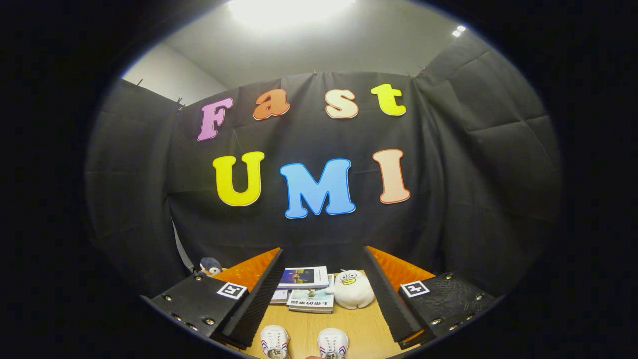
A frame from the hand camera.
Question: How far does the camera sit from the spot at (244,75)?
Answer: 165.2cm

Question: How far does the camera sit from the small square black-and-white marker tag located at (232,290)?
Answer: 6.2cm

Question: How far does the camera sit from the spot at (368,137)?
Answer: 74.4cm

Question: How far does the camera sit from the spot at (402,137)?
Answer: 70.7cm

